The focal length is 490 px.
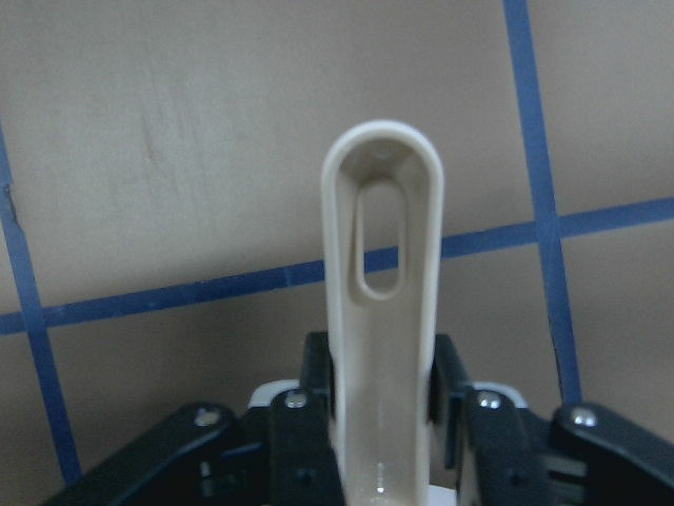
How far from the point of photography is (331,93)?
22.2cm

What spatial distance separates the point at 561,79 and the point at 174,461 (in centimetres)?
21.5

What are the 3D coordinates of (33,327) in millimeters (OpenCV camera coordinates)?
(-148, 36, 233)

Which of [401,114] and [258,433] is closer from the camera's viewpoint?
[258,433]

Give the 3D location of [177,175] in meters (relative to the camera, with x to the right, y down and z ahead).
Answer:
(-0.076, -0.035, 0.226)

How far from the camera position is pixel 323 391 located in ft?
0.38

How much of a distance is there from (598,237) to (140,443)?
0.21 m

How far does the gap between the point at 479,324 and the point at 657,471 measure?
13.8 centimetres

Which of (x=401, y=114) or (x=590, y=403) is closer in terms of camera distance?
(x=590, y=403)

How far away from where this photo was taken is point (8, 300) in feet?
0.77

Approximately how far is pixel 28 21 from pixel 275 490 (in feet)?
0.82

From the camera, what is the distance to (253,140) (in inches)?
8.83

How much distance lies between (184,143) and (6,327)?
0.406 feet

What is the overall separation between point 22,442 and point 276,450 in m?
0.21

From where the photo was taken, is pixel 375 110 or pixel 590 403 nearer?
pixel 590 403

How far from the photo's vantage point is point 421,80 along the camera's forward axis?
0.22m

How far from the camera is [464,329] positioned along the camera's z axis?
227mm

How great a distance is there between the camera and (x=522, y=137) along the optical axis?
21.9 centimetres

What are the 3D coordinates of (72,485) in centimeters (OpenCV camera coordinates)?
(-4.6, 4.0, 8.3)

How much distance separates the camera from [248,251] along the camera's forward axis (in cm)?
22.5

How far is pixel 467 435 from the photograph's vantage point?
99 mm
